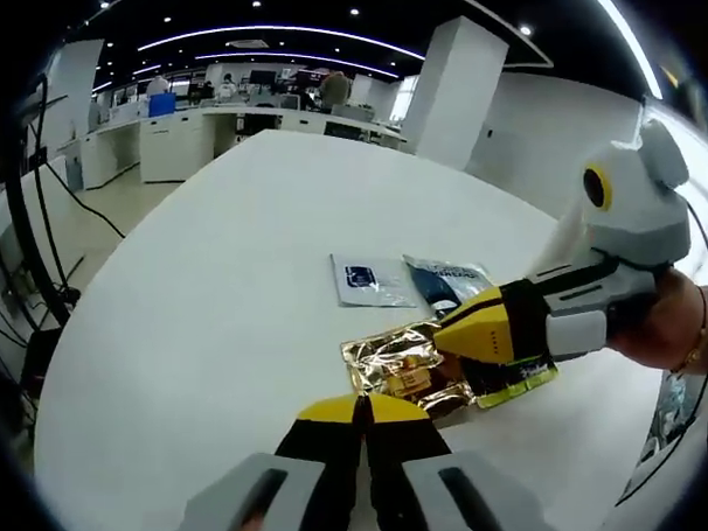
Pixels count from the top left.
Q1. Which of these is closer to the viewer: the surface at [377, 349] or the surface at [348, 111]?
A1. surface at [377, 349]

Q2. Which of these is closer to the viewer: the surface at [227, 96] or the surface at [448, 117]?
A2. surface at [448, 117]

Q3. Which of these is closer to the viewer: the surface at [505, 100] or the surface at [191, 295]?
A3. surface at [191, 295]

Q4. how far the surface at [227, 96] from the surface at [191, 295]
I need it in m.
A4. 4.97

